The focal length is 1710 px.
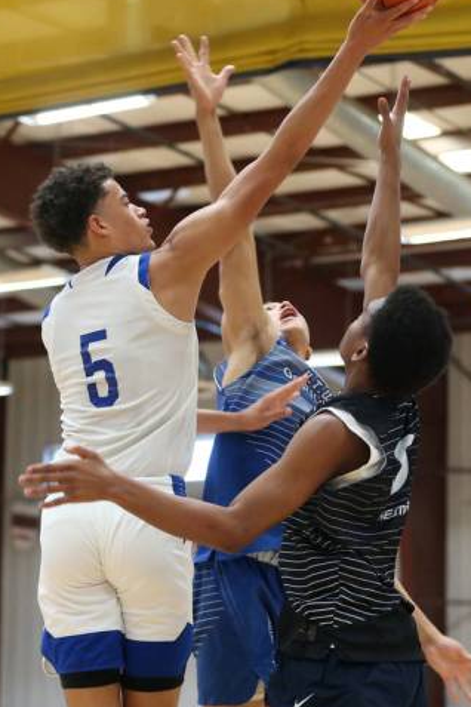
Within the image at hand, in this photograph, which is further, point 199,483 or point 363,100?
point 199,483

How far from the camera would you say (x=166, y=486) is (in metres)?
4.80

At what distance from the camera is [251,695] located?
5.36 metres

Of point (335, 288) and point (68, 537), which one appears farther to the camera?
point (335, 288)

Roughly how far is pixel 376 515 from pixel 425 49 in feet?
12.0

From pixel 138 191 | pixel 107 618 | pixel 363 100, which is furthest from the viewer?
pixel 138 191

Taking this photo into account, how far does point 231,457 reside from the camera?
18.3ft

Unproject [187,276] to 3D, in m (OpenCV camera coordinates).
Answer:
(-0.14, -0.22, 4.85)

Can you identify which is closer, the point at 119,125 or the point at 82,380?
the point at 82,380

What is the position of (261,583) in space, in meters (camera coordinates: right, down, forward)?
(0.08, 0.73, 5.44)

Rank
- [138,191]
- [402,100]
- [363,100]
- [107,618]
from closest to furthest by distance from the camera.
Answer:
[107,618]
[402,100]
[363,100]
[138,191]

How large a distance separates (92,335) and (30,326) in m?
21.9

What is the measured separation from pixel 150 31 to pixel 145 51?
10cm

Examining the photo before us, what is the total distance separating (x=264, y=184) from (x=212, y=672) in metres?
1.60

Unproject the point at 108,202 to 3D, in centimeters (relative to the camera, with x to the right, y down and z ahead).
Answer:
(-38, -45, 512)

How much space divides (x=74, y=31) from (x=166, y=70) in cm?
50

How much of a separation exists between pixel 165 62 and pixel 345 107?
750cm

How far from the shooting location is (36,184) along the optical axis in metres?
19.3

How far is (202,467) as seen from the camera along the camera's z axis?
2237 centimetres

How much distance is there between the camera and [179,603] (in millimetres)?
4819

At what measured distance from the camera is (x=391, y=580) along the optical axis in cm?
444

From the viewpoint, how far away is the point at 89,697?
15.6ft

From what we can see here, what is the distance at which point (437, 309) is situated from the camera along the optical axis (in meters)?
4.40
